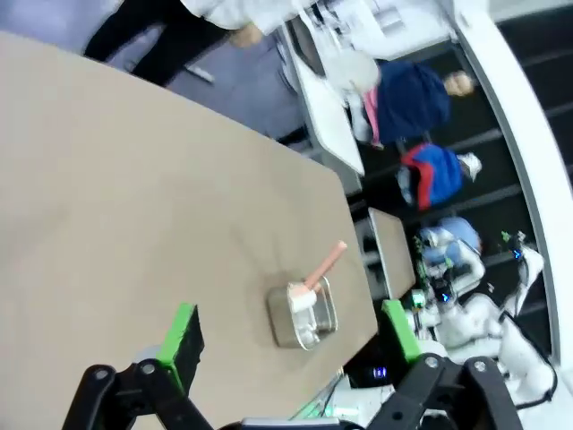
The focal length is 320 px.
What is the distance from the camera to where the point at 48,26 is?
1.068 meters

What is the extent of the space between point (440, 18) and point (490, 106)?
4.621ft

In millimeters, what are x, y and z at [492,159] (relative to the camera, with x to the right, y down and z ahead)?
(2666, -785, 3557)

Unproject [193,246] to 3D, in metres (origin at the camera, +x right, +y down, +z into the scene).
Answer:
(-0.137, 0.040, 0.468)

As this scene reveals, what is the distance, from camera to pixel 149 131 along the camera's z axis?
446 mm

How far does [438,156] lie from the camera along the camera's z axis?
293.6 centimetres

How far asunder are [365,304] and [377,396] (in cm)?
32.0

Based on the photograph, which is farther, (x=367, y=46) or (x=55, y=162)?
(x=367, y=46)

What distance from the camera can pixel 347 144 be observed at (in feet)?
5.233

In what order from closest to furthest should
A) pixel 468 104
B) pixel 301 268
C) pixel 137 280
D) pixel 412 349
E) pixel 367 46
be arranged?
1. pixel 412 349
2. pixel 137 280
3. pixel 301 268
4. pixel 468 104
5. pixel 367 46

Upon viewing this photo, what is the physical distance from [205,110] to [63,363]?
496 millimetres

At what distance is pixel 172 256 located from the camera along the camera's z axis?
424mm

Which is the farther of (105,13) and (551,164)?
(551,164)

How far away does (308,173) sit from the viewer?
951mm

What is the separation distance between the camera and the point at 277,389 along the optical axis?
1.723 ft

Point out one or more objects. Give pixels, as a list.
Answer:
- pan (303, 316)

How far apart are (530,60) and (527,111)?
2.523 feet

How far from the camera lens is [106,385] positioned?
8.1cm
